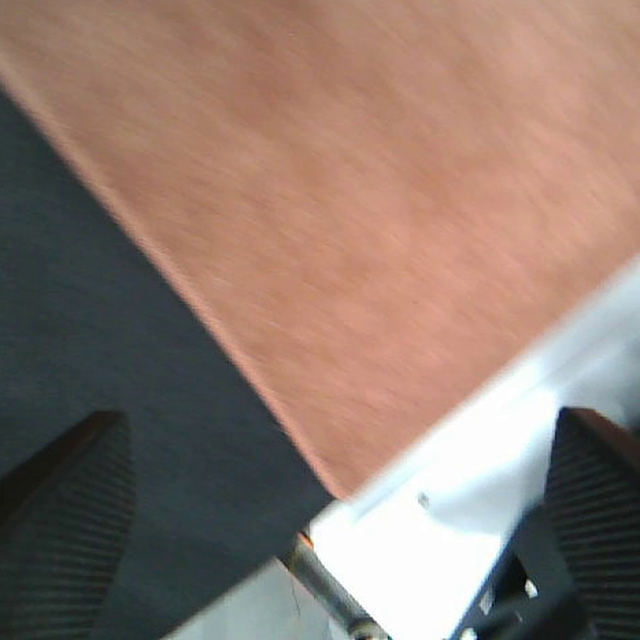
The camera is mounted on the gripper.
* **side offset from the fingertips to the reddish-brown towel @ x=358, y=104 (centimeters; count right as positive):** 0.8
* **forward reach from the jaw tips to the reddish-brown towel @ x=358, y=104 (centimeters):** 14.3
